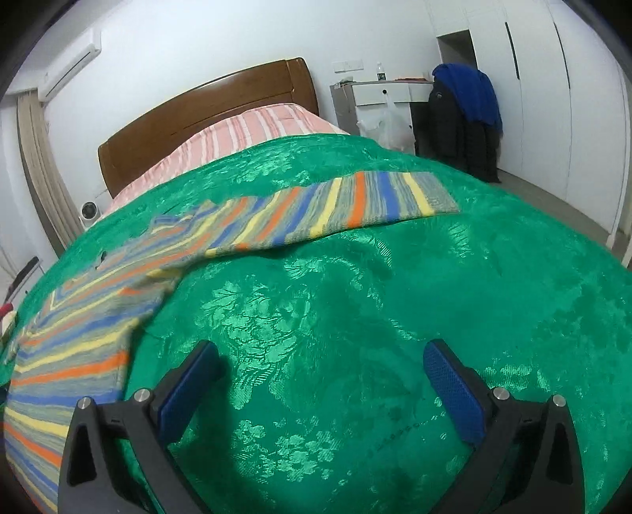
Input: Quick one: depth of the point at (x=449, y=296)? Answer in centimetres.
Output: Its depth is about 12.1 centimetres.
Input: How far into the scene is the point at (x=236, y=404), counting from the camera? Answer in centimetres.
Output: 10.3 centimetres.
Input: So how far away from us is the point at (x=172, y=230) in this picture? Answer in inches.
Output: It's 11.7 inches away.
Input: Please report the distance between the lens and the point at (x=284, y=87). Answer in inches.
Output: 53.9 inches.
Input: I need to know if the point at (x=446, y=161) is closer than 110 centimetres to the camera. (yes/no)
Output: No.
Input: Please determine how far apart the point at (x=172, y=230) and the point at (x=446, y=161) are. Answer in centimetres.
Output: Estimated: 176.6 centimetres.
